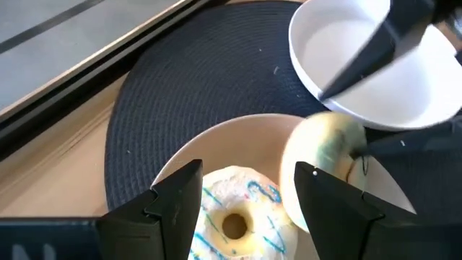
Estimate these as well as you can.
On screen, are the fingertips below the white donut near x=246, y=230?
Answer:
No.
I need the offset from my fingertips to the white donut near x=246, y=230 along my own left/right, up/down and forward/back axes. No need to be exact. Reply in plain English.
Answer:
The arm brings its fingertips to the white donut near x=246, y=230 by translating the gripper 1 millimeter left, 54 millimeters down and 22 millimeters forward.
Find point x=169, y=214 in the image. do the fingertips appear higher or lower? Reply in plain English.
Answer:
In the image, the fingertips appear higher than point x=169, y=214.
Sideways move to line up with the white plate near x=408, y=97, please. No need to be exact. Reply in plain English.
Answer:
The left-right offset of the white plate near x=408, y=97 with respect to the end effector is 179 millimeters right.
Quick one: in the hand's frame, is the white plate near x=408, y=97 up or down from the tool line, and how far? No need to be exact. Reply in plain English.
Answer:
In the tool frame, the up-or-down offset from the tool line to the white plate near x=408, y=97 is 5 millimeters up.
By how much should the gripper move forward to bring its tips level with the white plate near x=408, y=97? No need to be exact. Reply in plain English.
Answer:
Only counting the approach direction, the white plate near x=408, y=97 is forward of the fingertip plane by 152 millimeters.
